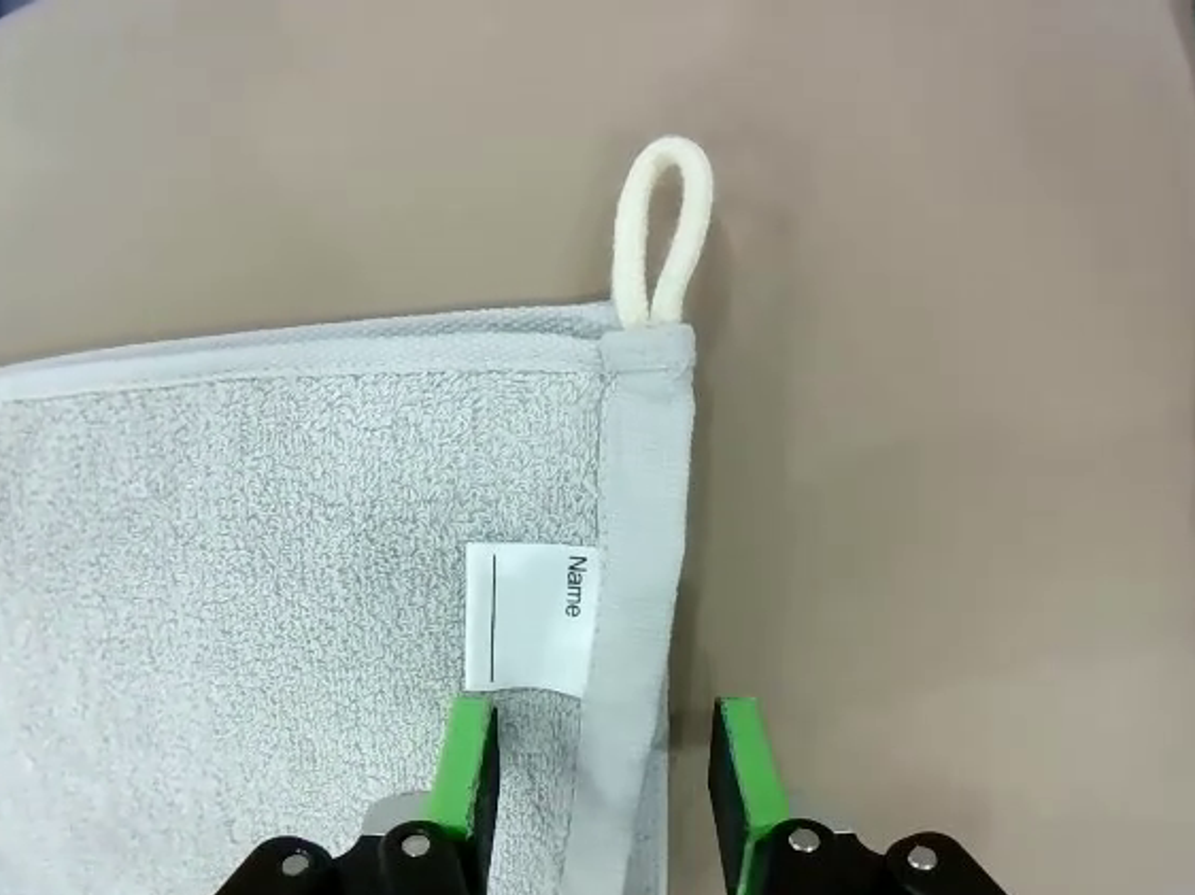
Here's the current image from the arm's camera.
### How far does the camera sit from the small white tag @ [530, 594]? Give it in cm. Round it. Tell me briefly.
In camera coordinates, the small white tag @ [530, 594] has a depth of 15 centimetres.

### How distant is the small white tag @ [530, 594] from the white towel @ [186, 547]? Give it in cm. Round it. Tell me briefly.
The Euclidean distance from the white towel @ [186, 547] to the small white tag @ [530, 594] measures 8 centimetres.

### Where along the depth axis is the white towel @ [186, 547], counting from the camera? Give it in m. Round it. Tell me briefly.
Along the camera's viewing axis, the white towel @ [186, 547] is 0.16 metres out.

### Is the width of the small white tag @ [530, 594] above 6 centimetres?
No.

